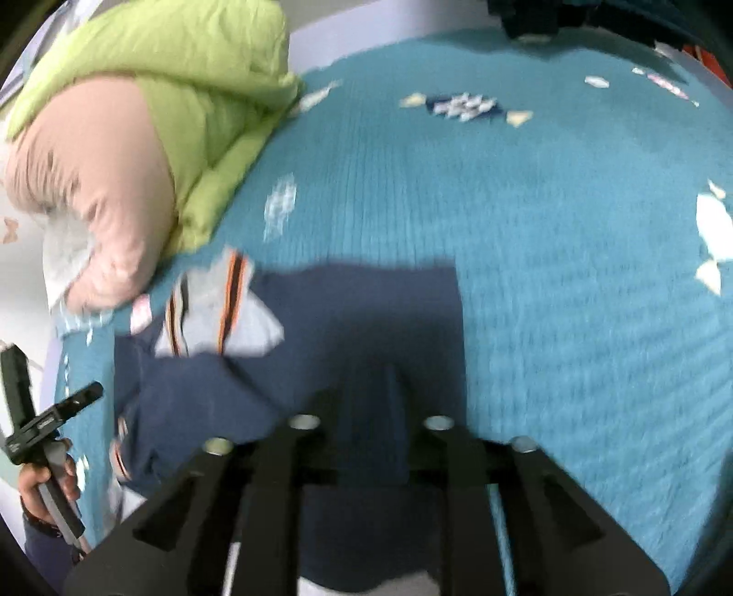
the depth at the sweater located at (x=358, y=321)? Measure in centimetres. Approx. 19.2 cm
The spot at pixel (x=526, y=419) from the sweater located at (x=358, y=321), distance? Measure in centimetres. Approx. 12.5 cm
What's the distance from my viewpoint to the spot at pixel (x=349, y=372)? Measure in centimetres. Approx. 17.6 cm
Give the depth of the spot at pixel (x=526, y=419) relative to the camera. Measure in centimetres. Approx. 12.9 cm
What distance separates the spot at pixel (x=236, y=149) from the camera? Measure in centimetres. Approx. 35.0 cm
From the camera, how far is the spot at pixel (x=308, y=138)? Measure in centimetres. Approx. 35.9 cm
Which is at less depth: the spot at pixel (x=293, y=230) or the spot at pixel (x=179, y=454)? The spot at pixel (x=179, y=454)
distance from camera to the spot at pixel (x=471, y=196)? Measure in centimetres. Approx. 21.1 cm
